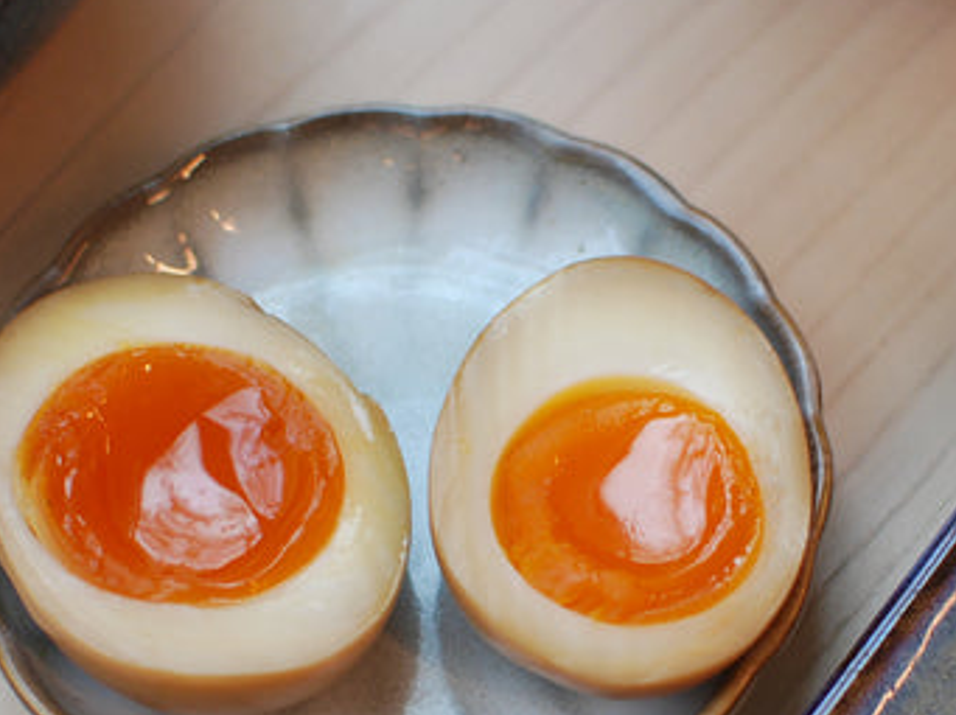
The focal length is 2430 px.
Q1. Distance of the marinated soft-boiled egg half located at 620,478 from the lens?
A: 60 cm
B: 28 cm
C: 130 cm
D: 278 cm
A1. B: 28 cm

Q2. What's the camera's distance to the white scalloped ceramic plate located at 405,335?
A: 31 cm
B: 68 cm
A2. A: 31 cm

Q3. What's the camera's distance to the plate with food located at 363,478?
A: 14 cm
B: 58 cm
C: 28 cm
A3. C: 28 cm

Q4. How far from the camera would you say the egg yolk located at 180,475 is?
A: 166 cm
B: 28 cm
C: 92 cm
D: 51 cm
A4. B: 28 cm

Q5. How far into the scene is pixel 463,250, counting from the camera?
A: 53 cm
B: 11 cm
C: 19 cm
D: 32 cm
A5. D: 32 cm

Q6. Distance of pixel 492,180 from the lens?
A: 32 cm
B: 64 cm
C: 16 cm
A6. A: 32 cm

